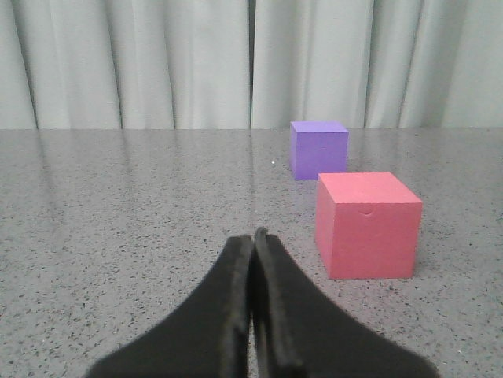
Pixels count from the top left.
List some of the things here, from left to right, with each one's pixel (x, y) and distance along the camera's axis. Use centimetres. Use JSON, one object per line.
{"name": "white curtain", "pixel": [64, 64], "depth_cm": 66.2}
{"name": "purple cube", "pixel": [316, 147], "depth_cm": 45.5}
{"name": "red cube", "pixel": [367, 224], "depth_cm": 26.6}

